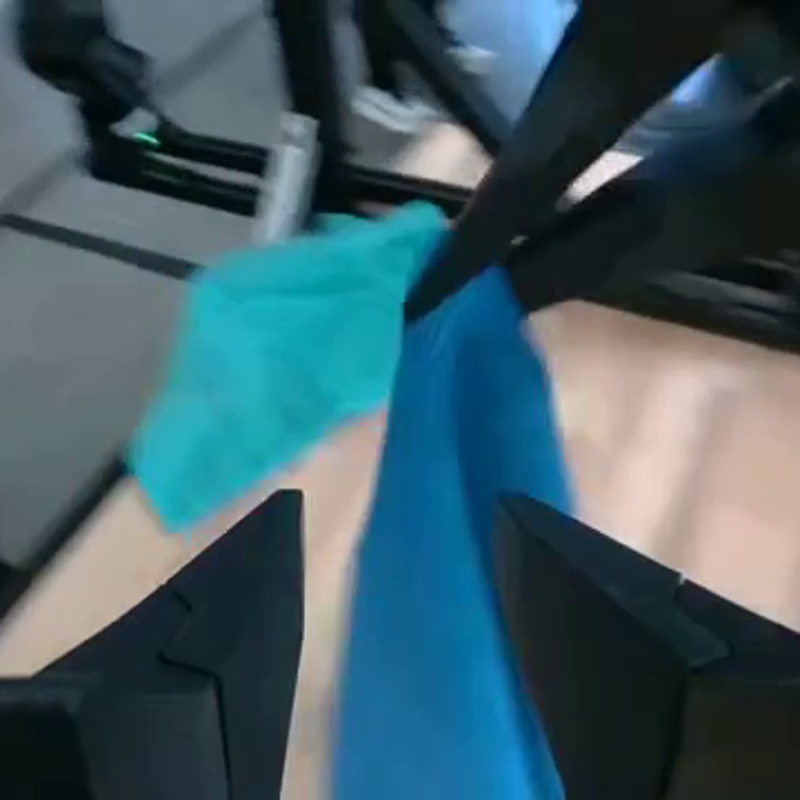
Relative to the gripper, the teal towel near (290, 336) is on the left.
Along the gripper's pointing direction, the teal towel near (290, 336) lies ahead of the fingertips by thirty-nine centimetres.
